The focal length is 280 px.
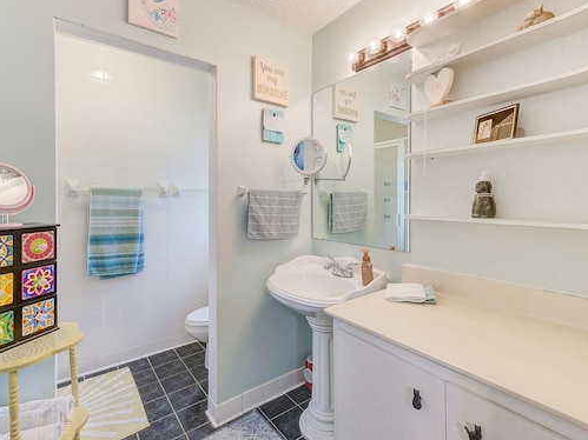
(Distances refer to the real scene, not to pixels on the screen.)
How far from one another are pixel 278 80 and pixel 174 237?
5.09 ft

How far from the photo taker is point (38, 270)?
1.03m

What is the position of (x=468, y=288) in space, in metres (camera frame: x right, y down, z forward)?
(0.78, 0.30, 1.26)

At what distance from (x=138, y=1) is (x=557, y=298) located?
2180 millimetres

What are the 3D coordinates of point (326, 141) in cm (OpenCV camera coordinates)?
(23, -55, 193)

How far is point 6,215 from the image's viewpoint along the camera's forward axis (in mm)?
1023

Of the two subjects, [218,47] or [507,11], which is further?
[218,47]

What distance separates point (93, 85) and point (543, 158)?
2.72 meters

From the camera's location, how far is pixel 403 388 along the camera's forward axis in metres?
0.93

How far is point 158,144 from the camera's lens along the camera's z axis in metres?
2.33

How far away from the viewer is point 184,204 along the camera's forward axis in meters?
2.50

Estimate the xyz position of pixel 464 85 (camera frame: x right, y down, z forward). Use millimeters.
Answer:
(775, -615, 1252)

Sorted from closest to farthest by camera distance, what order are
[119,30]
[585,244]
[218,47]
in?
1. [585,244]
2. [119,30]
3. [218,47]

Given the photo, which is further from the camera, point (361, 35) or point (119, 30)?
point (361, 35)

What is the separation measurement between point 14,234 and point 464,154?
1.75 metres

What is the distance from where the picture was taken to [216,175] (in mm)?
1623

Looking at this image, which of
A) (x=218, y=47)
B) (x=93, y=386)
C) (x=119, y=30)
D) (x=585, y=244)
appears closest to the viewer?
(x=585, y=244)

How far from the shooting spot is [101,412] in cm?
175

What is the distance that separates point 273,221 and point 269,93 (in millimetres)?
813

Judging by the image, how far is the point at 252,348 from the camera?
5.91ft

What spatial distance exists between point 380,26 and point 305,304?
1.61 meters

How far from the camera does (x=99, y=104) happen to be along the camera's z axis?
6.88ft
